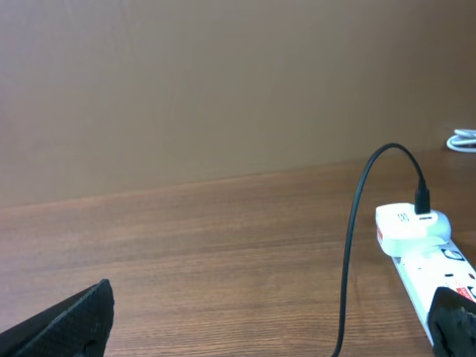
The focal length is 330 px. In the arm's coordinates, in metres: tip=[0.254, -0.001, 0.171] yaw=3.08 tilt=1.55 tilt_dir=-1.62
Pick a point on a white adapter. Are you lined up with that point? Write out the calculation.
White adapter: at (413, 236)
Where the gripper would land if it went straight down: below the picture
Error right in the picture ≈ 0.119 m
Error up in the picture ≈ 0.199 m
Picture right, in the arm's axes = (cos(yaw), sin(yaw)) = (cos(3.08), sin(3.08)) = (-0.998, 0.062)
Picture up, in the arm's axes = (-sin(yaw), cos(yaw)) = (-0.062, -0.998)
Move = error right * picture right + error up * picture up = 0.119 * (-0.998, 0.062) + 0.199 * (-0.062, -0.998) = (-0.131, -0.191) m
New position = tip + move = (0.254, -0.001) + (-0.131, -0.191) = (0.123, -0.192) m
Distance to move = sqrt((-0.131)^2 + (-0.191)^2) = 0.232 m
Lined up (within 0.02 m)? 0.232 >= 0.02, so no
